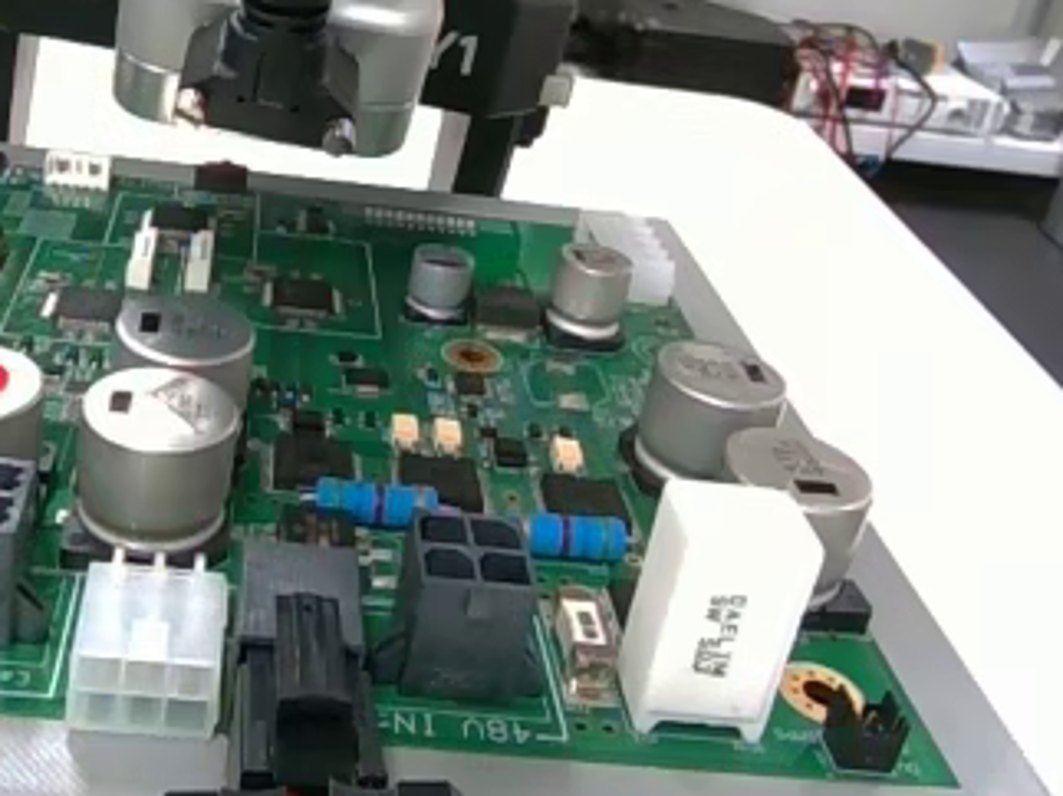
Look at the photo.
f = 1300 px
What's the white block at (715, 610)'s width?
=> 1.5 cm
